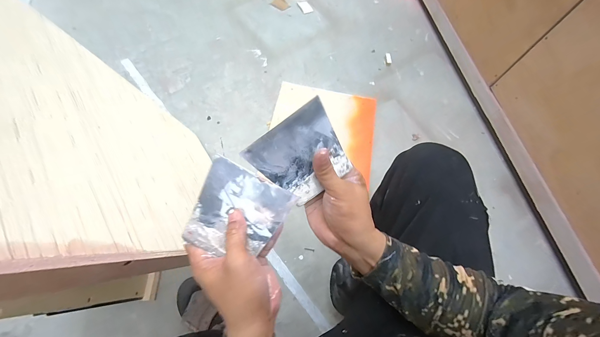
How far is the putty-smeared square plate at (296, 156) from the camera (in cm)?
30.9
